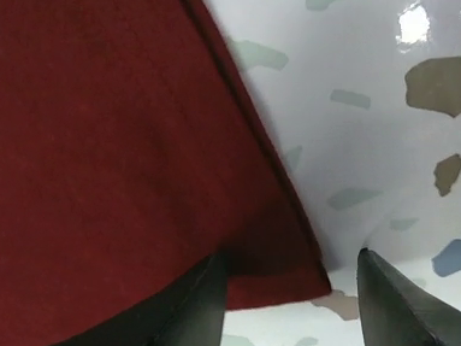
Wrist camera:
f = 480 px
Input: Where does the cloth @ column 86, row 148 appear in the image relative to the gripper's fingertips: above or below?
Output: above
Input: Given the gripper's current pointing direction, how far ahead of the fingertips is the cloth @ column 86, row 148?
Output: approximately 0.014 m
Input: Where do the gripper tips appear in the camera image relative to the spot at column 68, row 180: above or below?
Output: below
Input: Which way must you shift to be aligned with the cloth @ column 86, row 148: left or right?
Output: left
